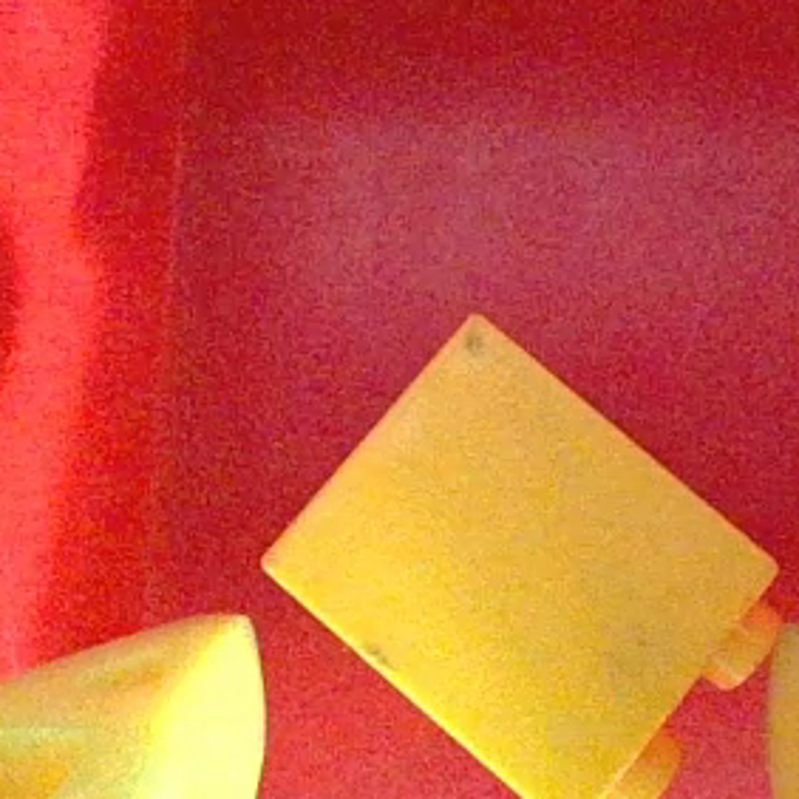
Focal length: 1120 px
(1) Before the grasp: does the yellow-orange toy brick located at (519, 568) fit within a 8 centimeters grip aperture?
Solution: yes
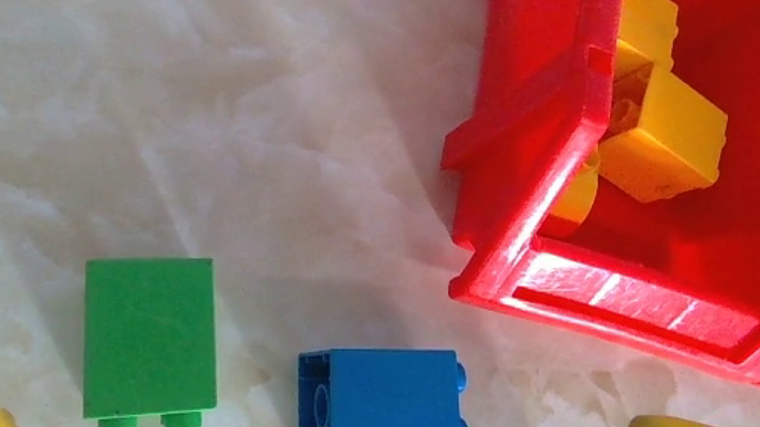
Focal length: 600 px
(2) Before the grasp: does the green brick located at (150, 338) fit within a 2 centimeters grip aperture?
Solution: no
